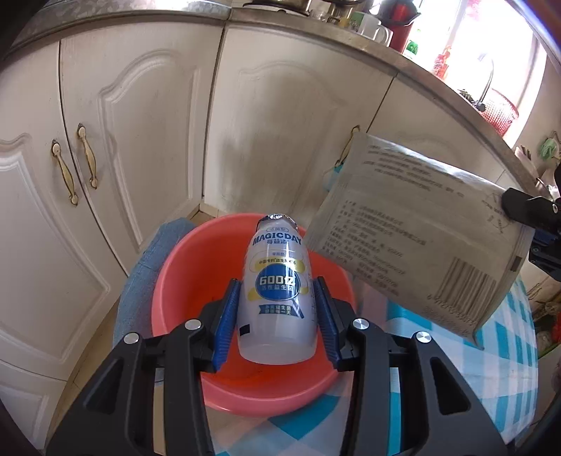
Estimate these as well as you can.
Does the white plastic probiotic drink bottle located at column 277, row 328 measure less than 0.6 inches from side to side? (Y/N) N
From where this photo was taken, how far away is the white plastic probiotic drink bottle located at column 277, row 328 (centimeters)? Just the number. 8.7
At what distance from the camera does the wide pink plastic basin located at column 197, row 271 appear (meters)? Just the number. 0.270
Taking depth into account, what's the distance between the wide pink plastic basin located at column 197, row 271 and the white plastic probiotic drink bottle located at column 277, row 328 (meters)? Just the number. 0.212
